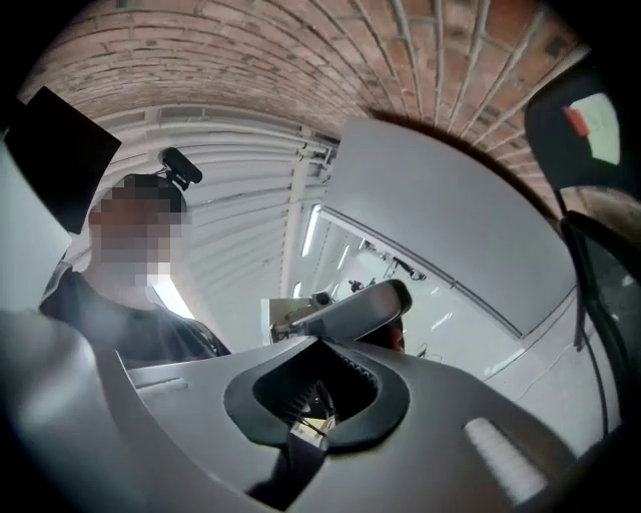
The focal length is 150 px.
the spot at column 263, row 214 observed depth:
2.19 metres.
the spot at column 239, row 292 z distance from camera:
2.53 metres.
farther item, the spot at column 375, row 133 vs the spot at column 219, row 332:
The spot at column 219, row 332.
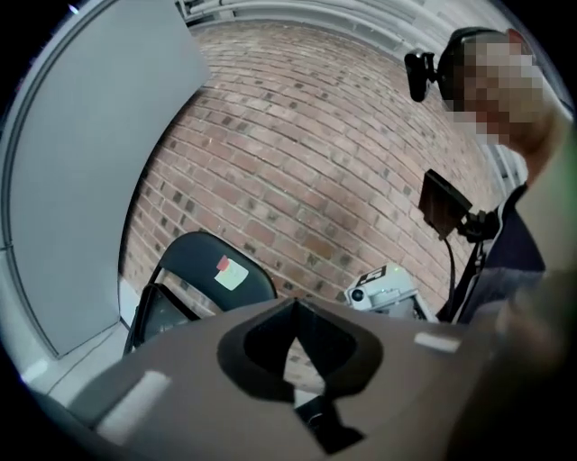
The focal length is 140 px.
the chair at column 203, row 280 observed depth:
0.38 metres.
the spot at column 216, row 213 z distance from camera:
0.43 metres.
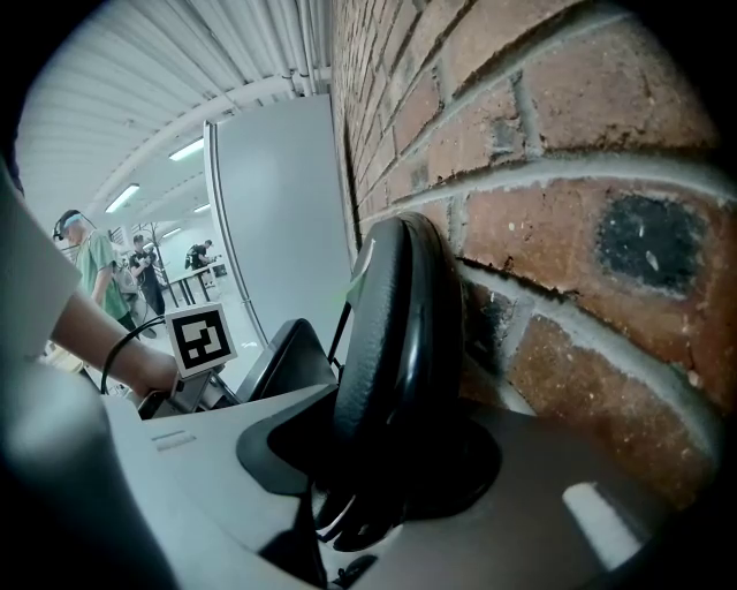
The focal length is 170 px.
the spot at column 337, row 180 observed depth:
0.60 metres.
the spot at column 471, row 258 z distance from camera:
0.11 metres.
